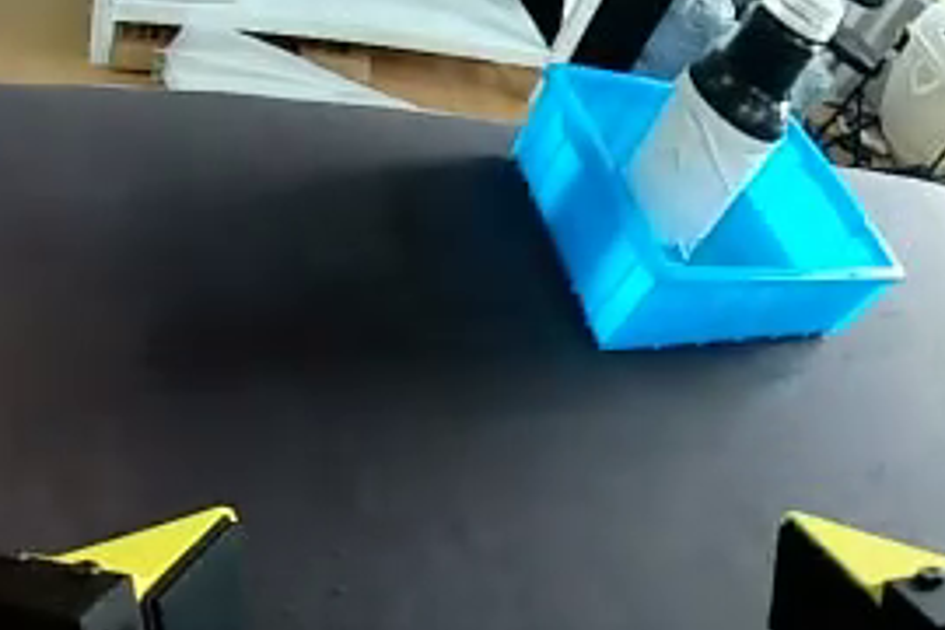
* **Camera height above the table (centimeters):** 27.5
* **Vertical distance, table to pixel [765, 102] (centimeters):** 14.1
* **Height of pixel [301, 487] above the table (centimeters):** 0.0
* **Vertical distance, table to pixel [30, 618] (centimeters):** 19.4
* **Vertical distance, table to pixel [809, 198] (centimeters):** 4.8
